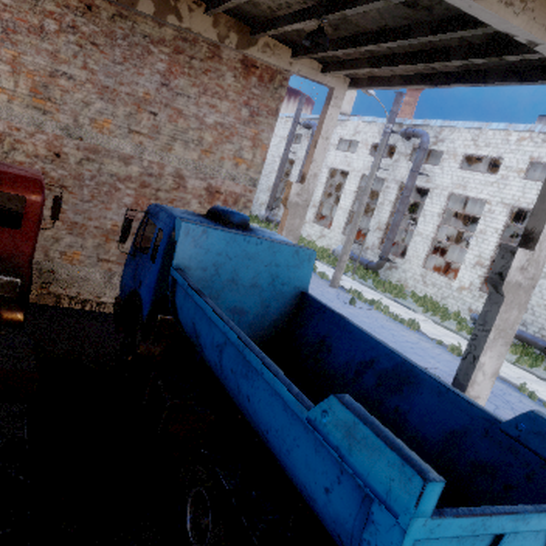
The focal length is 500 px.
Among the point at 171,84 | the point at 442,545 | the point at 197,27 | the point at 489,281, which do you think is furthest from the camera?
the point at 171,84

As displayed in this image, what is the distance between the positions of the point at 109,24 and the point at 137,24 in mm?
678

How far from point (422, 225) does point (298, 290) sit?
89.0ft

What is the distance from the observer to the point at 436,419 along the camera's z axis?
668cm

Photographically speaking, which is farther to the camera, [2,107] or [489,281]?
[2,107]

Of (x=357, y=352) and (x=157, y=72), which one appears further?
(x=157, y=72)

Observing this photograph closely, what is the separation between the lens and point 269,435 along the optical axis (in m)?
5.53

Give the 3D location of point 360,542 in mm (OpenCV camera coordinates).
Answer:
(629, 2026, 3926)

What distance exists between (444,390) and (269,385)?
256cm

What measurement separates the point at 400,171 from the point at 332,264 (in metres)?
9.02

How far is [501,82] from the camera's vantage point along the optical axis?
32.8ft

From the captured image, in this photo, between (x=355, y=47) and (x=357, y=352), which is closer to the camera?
(x=357, y=352)

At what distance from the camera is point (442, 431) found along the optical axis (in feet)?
21.5

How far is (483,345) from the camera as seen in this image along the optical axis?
28.5 feet

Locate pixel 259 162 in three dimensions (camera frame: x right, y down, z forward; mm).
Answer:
(-461, -3207, 14244)

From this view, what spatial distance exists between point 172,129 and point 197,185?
1.66 metres

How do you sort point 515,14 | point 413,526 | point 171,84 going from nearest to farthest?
point 413,526
point 515,14
point 171,84

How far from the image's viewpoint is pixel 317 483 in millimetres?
4650

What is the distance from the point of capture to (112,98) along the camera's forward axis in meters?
11.8

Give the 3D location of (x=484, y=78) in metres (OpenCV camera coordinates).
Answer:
(4.09, -3.86, 10.34)

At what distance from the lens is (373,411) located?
7328 mm

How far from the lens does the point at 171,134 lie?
42.0 ft

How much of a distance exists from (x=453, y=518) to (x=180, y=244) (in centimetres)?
578
